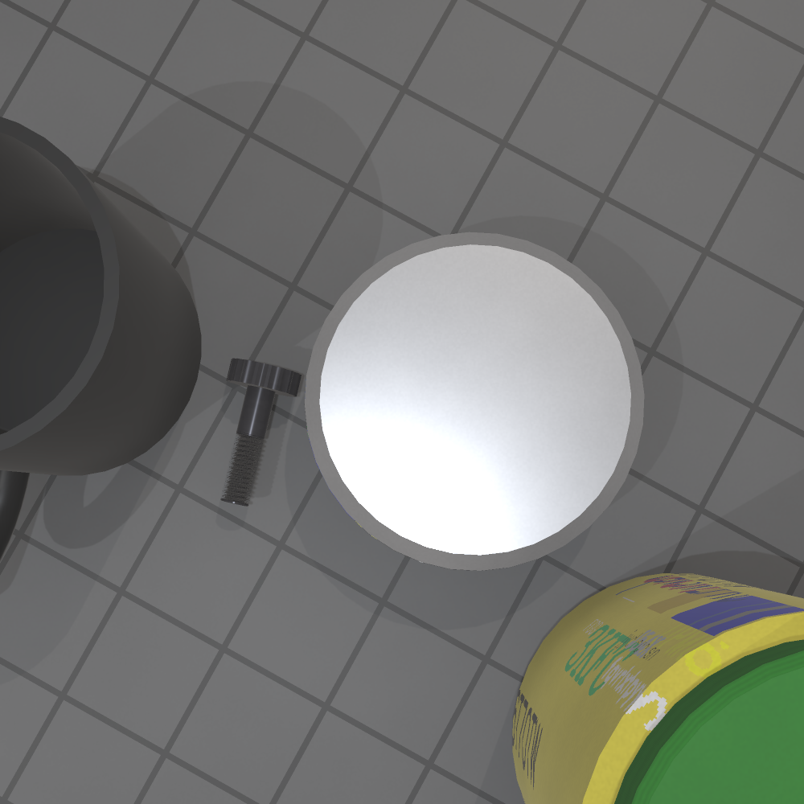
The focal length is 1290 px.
**Estimate depth: pixel (531, 744).
A. 182mm B. 295mm C. 477mm D. 113mm**
B. 295mm

**Measured from the camera, is pixel (624, 696) farther than the bolt @ (254, 418)?
A. No B. Yes**
A. No

**Estimate the distance between the camera and the can @ (474, 401).
A. 319mm B. 150mm**
A. 319mm

**Let me know whether pixel (488, 262) is farther from the camera than 230mm.
A. Yes B. No**
A. Yes

**Pixel (198, 79) — depth?
A. 361mm B. 172mm**
A. 361mm

**For this image, determine the depth of pixel (82, 312).
A. 599mm B. 1018mm C. 207mm D. 352mm**
D. 352mm

**Could you work out the distance between pixel (488, 262) and the can @ (474, 401)?
A. 12mm B. 21mm C. 35mm**
C. 35mm

**How far is pixel (336, 467) from where the picture was taken?
A. 318mm B. 210mm**
A. 318mm

